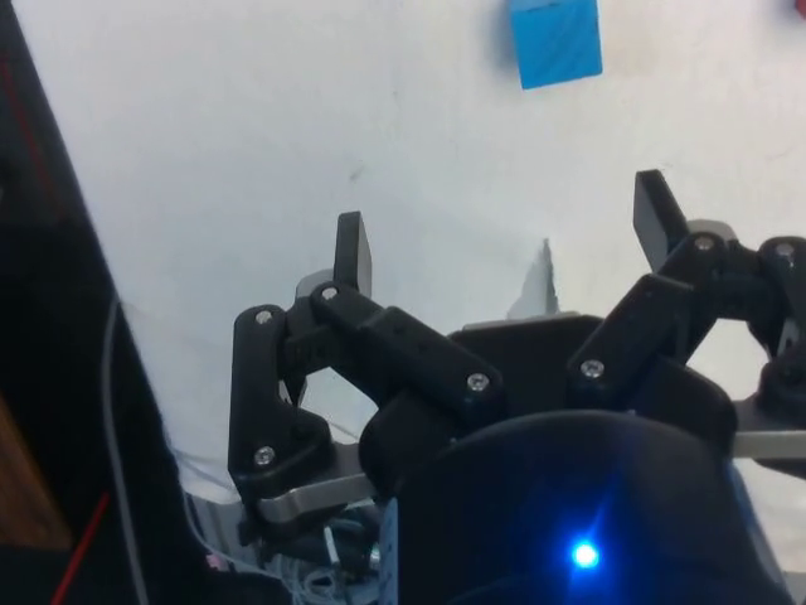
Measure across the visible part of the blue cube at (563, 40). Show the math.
Actual size ~ 4.8 cm
Edges: (515, 45), (599, 37)
Size in the image = sqrt((599 - 515)**2 + (45 - 37)**2) = 84 px
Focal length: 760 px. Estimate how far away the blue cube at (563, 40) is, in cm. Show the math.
Depth = focal length * actual size / size in the image = 760 * 4.8 / 84 = 43.4 cm
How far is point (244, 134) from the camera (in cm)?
57.2
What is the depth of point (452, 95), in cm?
53.3
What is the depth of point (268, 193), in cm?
60.3
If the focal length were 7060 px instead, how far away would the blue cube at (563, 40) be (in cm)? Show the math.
Depth = focal length * actual size / size in the image = 7060 * 4.8 / 84 = 403.4 cm
